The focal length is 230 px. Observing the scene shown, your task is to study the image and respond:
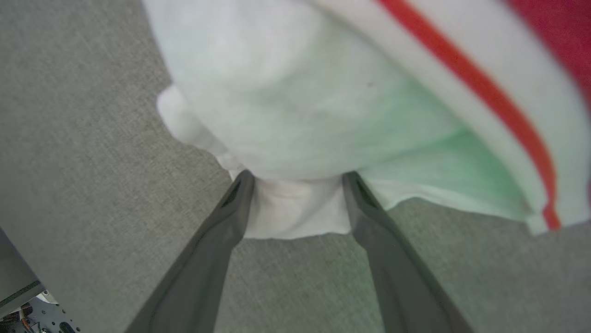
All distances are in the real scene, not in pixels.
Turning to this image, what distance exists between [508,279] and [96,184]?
0.19 meters

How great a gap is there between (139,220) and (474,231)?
14.6 cm

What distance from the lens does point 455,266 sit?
0.312ft

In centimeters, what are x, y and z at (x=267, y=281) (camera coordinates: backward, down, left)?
(-10.1, 5.3, 1.2)

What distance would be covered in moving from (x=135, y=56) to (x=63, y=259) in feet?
0.37

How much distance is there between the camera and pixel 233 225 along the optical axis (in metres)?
0.08

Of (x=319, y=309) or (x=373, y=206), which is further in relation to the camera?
(x=319, y=309)

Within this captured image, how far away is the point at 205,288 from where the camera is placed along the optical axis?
2.49 inches

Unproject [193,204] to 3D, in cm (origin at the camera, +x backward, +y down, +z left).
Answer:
(-9.6, 1.7, 4.3)

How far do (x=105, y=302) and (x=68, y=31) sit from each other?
131 millimetres

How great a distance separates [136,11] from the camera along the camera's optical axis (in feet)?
0.27

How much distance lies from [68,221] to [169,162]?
0.07m

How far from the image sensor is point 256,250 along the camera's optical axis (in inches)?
3.84

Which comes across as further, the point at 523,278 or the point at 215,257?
the point at 523,278

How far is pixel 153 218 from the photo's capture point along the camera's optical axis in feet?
0.32

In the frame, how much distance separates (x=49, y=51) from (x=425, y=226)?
0.564 ft

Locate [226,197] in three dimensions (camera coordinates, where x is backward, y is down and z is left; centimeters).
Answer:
(-8.9, 1.3, 2.7)

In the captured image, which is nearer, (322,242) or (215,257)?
(215,257)

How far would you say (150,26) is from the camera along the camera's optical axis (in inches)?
3.33

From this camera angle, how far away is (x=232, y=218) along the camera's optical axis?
0.266 ft

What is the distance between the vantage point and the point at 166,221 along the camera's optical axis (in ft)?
0.32
